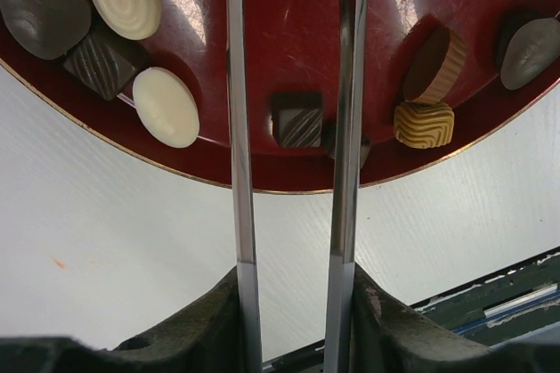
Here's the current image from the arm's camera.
will need to grip the dark chocolate near x=295, y=106, how wide is it
[mm] Just the number. Answer: 25
distance camera the red plate
[mm] Just the number. Answer: 180
